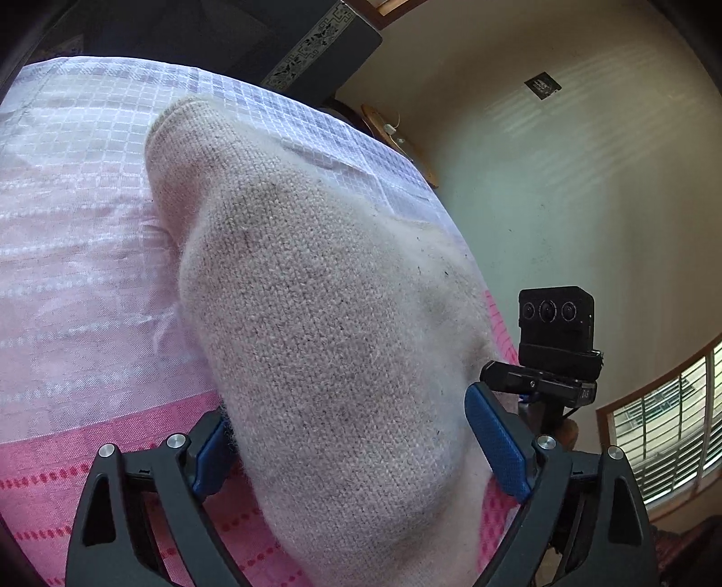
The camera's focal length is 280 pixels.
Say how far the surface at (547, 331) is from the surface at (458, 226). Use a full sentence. The distance of the surface at (547, 331) from the surface at (458, 226) is about 1.451 m.
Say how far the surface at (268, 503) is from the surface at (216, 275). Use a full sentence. The distance of the surface at (268, 503) from the surface at (216, 275) is about 0.079 m.
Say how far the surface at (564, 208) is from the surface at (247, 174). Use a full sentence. The distance of the surface at (564, 208) from the surface at (247, 174) is about 1.672 m.
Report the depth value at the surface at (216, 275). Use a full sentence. The surface at (216, 275) has a depth from the camera of 0.074 m.
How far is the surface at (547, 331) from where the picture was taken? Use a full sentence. In this image, the depth of the surface at (547, 331) is roughly 0.240 m.
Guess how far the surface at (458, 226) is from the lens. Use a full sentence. The surface at (458, 226) is at a depth of 1.547 m.
